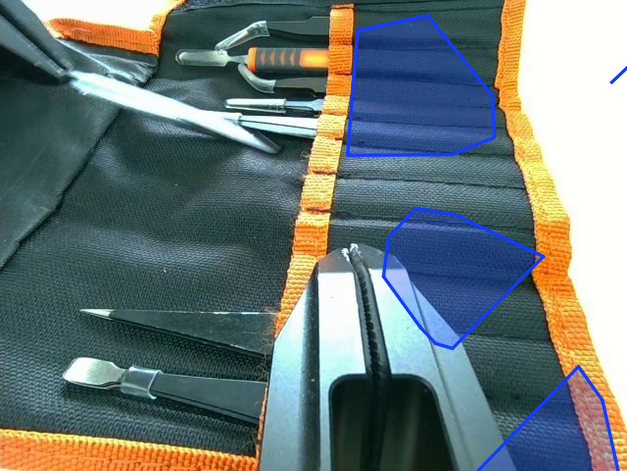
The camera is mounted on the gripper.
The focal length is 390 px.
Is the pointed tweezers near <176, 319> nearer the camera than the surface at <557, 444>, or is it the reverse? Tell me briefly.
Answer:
The surface at <557, 444> is closest.
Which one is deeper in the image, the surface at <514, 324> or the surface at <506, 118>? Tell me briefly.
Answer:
The surface at <506, 118> is further.
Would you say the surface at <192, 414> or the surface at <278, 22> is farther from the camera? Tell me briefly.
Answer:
I'd go with the surface at <278, 22>.
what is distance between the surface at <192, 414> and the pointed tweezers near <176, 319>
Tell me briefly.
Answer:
Around 2.6 centimeters, point to point.
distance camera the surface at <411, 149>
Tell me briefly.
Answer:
About 14.2 centimeters.
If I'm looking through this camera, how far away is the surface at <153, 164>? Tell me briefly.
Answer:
The depth is 14.5 centimeters.
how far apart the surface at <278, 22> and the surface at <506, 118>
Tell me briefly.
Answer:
Estimated: 10.5 centimeters.
